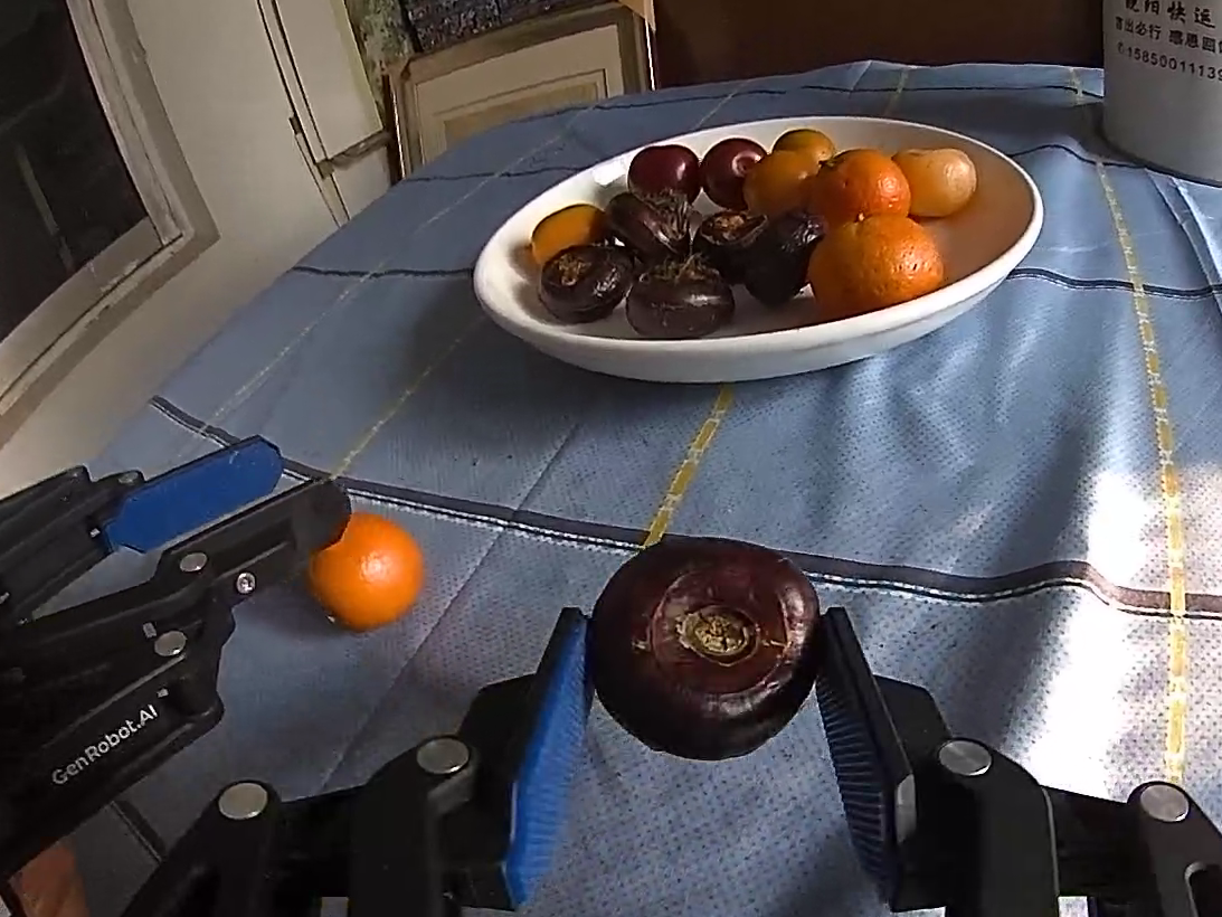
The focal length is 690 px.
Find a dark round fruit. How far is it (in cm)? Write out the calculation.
Location: (699, 627)
Edges: (587, 644), (814, 653)
Span in pixels = √((814 − 587)² + (653 − 644)²) = 227 px
True span ≈ 3.8 cm
Depth = focal length × true span ÷ span in pixels = 690 × 3.8 ÷ 227 = 11.6 cm
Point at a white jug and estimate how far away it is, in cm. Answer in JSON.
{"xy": [1220, 11], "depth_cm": 24.7}
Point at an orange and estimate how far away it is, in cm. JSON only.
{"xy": [363, 577], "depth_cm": 18.3}
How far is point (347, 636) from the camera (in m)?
0.197
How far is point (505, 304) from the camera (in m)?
0.274
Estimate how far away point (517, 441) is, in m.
0.256
